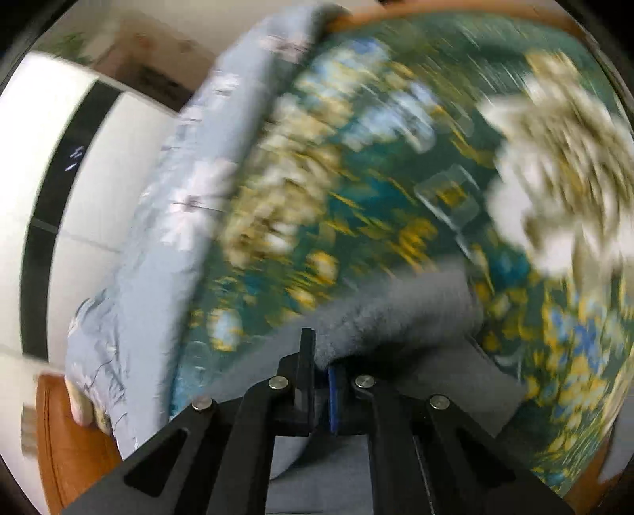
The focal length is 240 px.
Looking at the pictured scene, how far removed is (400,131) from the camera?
0.758 feet

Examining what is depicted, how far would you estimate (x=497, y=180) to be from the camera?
157 millimetres

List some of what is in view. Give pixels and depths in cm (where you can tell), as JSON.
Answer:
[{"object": "white cabinet", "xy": [91, 166]}, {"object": "teal floral bedspread", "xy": [377, 178], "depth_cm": 23.8}]

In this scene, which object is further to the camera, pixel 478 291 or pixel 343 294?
pixel 343 294

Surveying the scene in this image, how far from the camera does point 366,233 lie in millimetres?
232

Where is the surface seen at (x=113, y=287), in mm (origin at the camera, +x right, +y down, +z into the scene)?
(-1172, 86, 1052)

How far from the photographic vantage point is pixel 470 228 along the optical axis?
0.555 ft

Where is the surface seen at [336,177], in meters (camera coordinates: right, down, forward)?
(0.026, -0.114, 0.274)

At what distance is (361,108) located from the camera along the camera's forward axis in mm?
277

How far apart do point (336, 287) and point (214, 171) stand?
0.334 metres

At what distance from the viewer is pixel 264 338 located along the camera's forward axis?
0.940 feet

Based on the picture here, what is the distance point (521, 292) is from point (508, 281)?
0.046 feet

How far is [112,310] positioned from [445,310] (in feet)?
4.625

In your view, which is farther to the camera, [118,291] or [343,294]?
[118,291]

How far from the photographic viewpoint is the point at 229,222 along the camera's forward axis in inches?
15.87

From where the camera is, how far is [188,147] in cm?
58.2

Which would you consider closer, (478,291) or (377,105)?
(478,291)

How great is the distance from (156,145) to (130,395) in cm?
147.9
